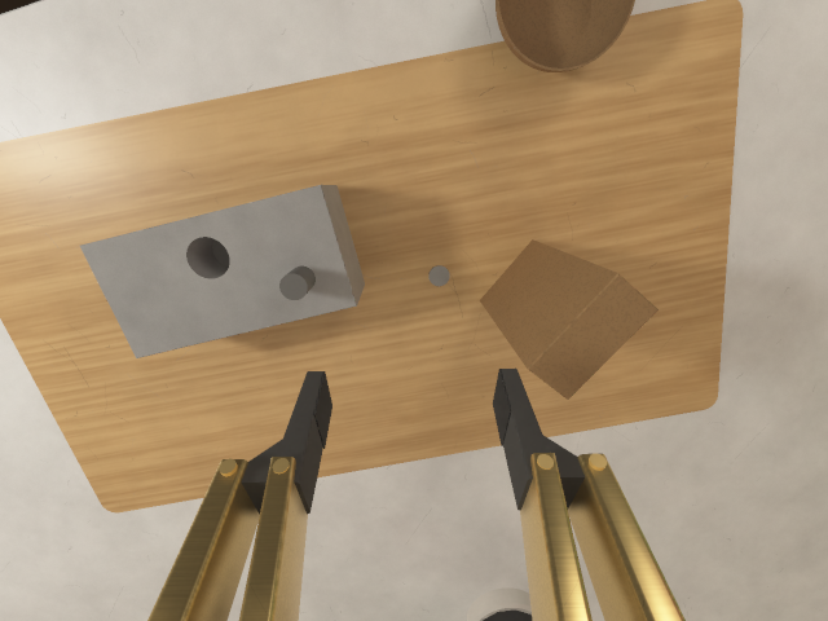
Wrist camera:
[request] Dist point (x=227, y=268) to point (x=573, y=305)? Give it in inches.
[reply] 9.9 inches.
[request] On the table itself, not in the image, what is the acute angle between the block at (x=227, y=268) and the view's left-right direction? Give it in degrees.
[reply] 13°.
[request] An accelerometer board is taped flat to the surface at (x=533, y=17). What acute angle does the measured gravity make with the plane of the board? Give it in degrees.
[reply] 90°.
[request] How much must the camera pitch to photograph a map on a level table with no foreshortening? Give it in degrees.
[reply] 18°.
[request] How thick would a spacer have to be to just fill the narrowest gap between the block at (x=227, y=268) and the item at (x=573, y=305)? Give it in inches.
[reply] 4.1 inches.
